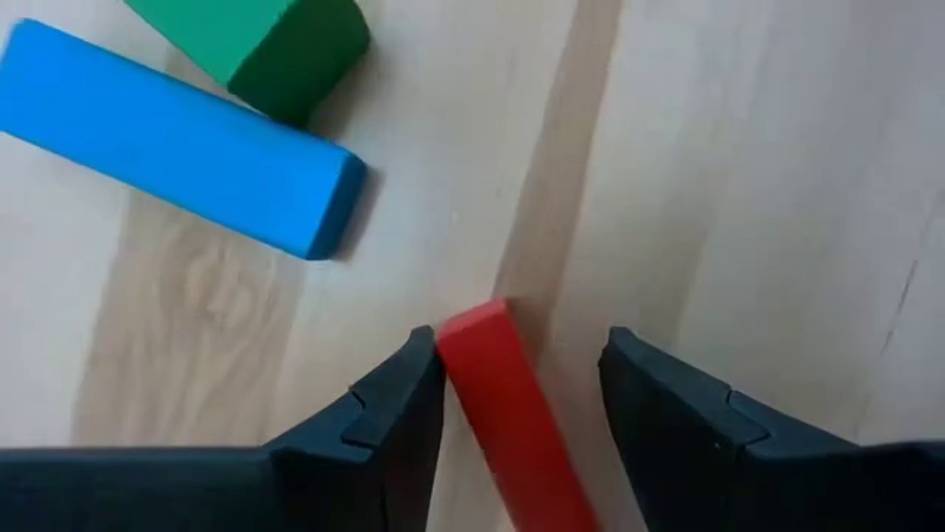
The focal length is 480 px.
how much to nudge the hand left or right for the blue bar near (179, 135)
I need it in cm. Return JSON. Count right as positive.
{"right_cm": -7.0}
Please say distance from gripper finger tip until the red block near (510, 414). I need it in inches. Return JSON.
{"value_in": 0.8}
